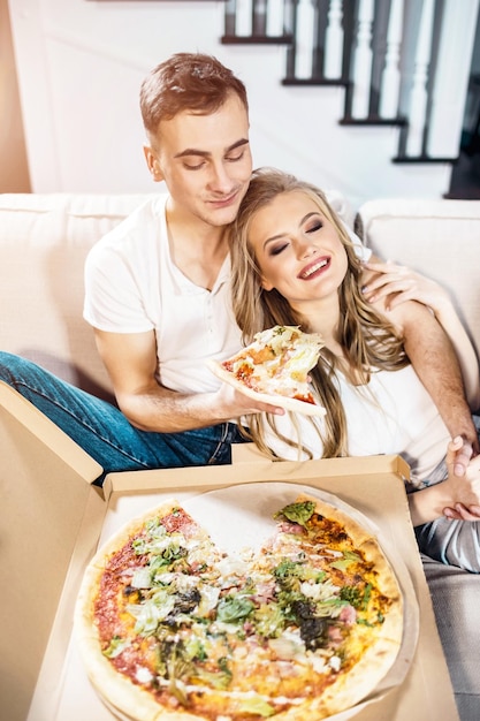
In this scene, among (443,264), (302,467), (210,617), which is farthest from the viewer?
(443,264)

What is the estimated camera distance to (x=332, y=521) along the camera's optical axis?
109cm

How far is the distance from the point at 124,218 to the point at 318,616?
0.95 meters

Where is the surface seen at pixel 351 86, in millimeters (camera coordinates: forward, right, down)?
(1561, 266, -651)

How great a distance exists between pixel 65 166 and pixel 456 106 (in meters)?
0.99

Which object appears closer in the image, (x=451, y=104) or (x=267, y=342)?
(x=267, y=342)

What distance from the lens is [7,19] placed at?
1401 mm

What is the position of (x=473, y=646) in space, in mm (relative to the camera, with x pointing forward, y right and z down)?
(1069, 381, 467)

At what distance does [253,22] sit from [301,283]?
0.61m

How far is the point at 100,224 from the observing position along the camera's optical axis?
149 cm

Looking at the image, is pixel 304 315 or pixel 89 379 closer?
pixel 304 315

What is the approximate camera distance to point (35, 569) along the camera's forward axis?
3.29ft

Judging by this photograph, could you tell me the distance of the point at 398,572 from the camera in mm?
1012

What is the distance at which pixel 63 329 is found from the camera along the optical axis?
5.07ft

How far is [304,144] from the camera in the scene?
155 centimetres

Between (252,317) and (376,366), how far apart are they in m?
0.27

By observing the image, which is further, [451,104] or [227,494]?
[451,104]

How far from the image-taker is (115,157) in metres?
1.49

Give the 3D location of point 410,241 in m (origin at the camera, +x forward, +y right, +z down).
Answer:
(1.47, 0.38, -0.27)

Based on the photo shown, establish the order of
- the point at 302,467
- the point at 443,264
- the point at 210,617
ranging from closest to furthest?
the point at 210,617 → the point at 302,467 → the point at 443,264

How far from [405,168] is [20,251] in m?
0.99

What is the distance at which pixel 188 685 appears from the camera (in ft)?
2.96

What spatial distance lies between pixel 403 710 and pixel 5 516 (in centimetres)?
63
